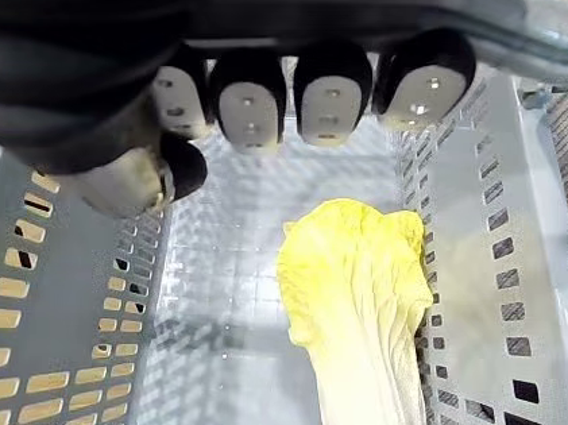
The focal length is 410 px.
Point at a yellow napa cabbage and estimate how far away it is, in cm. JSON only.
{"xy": [360, 319], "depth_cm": 24.2}
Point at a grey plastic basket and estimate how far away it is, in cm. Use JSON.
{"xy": [10, 277], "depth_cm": 18.1}
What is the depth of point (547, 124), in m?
0.157
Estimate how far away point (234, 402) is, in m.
0.302
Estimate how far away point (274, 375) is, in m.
0.306
